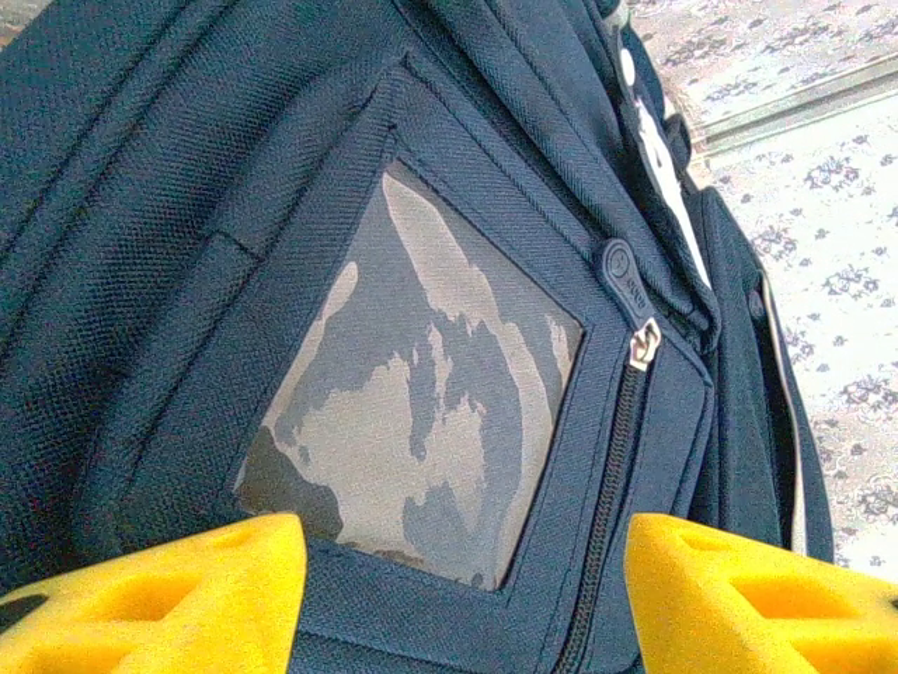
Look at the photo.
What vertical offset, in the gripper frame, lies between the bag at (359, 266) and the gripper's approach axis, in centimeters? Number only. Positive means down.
-3.4

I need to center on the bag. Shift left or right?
left

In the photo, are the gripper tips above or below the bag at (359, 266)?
below

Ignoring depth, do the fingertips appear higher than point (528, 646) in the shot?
yes

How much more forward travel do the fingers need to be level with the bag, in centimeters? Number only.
4.6

